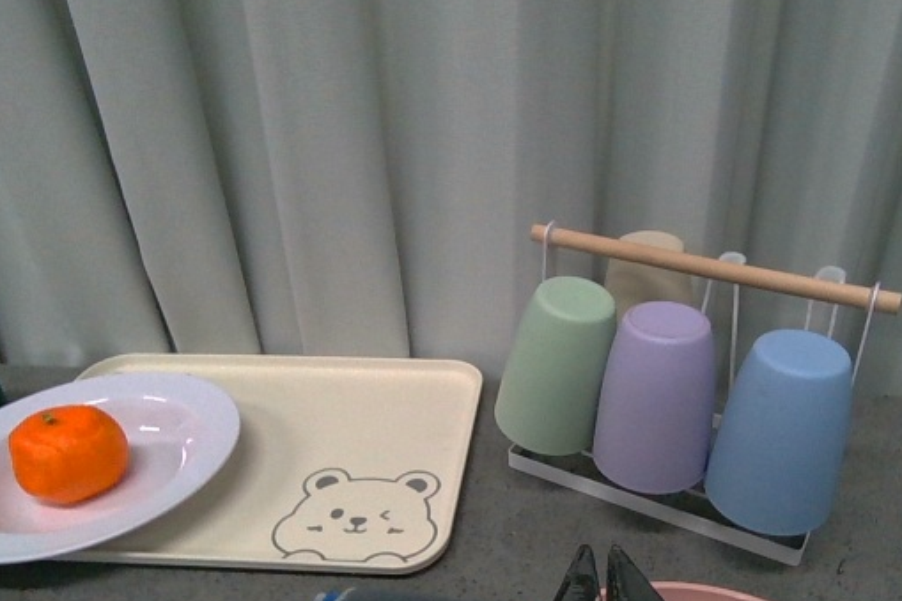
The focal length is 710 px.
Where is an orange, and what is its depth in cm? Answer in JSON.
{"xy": [68, 449], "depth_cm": 49.9}
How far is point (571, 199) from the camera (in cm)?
59.2
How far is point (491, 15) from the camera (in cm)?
50.6
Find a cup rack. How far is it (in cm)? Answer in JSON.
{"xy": [686, 511], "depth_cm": 50.4}
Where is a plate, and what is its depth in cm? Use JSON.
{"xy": [178, 419], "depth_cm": 59.9}
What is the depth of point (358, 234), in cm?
60.8
